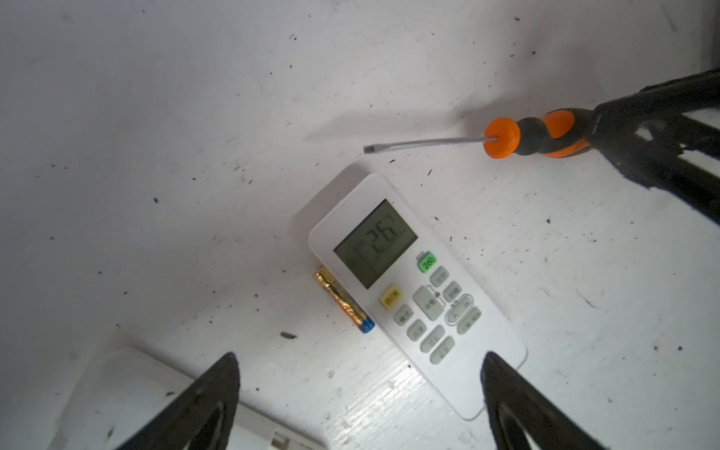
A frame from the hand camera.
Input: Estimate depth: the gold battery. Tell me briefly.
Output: Approximately 13.8 centimetres.
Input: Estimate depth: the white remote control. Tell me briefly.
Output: Approximately 13.5 centimetres.
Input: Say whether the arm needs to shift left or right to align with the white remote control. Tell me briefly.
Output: Right.
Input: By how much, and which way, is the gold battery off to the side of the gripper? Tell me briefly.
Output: Approximately 0.6 centimetres left.
